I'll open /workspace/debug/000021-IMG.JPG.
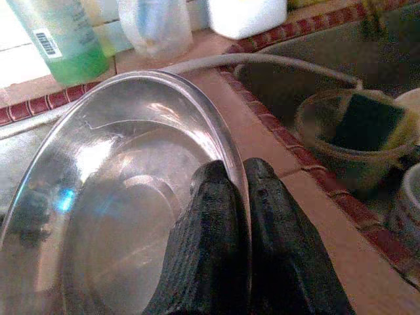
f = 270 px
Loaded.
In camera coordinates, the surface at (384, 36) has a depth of 35.9 cm.
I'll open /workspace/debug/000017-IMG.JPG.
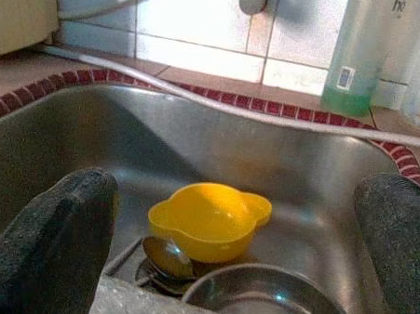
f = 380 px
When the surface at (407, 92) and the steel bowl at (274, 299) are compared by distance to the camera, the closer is the steel bowl at (274, 299).
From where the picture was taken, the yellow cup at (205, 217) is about 44.1 cm away.
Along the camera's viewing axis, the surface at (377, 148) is 41.2 cm out.
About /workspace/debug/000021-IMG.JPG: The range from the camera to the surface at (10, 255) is 16.1 cm.
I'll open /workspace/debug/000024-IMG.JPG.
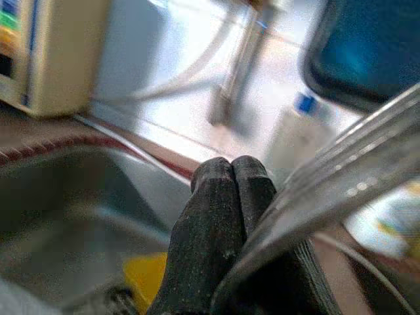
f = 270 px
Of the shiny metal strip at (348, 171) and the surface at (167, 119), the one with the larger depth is the surface at (167, 119).
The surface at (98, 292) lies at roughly 38.2 cm from the camera.
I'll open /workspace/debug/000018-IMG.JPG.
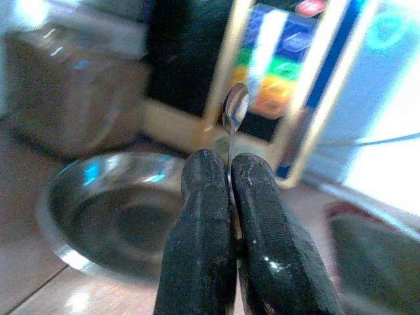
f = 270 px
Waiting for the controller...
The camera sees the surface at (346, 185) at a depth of 46.6 cm.
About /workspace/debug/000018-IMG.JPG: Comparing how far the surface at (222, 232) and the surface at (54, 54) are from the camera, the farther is the surface at (54, 54).
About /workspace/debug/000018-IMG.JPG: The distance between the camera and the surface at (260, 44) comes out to 27.9 cm.
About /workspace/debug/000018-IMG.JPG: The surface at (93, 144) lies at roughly 28.3 cm from the camera.
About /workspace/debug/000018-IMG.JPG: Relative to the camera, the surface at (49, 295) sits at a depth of 15.6 cm.
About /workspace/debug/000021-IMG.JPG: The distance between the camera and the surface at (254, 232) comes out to 6.8 cm.
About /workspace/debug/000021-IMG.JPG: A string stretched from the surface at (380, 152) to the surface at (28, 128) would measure 35.3 cm.
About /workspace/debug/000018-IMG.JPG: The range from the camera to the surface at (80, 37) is 24.0 cm.
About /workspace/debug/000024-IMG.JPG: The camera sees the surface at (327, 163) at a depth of 6.7 cm.
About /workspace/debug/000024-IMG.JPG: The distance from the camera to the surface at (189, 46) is 51.5 cm.
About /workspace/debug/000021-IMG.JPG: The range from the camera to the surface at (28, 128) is 25.7 cm.
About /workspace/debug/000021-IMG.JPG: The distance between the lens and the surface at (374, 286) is 10.3 cm.
